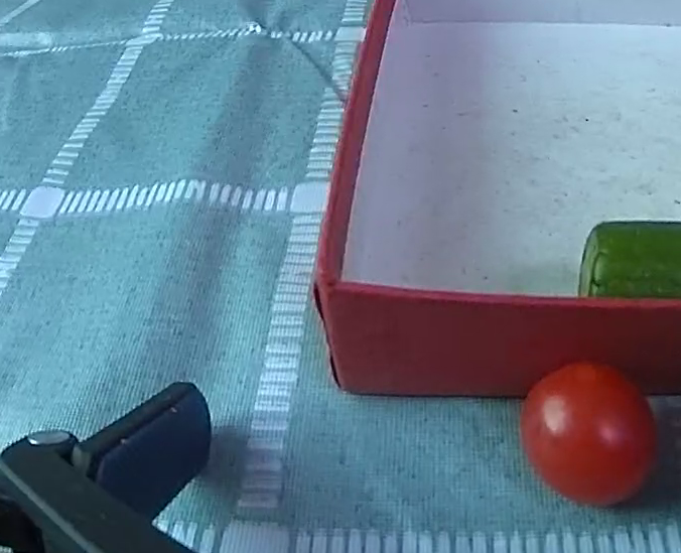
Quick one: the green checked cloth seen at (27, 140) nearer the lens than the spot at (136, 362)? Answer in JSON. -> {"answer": false}
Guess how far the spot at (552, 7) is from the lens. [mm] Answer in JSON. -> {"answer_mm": 278}
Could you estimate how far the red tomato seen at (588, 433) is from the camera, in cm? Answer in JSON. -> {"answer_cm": 12.6}
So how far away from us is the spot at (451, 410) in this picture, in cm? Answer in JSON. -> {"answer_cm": 15.8}
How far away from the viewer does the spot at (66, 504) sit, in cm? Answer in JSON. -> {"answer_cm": 8.5}
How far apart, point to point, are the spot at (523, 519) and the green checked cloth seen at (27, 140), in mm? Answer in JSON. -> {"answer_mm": 211}
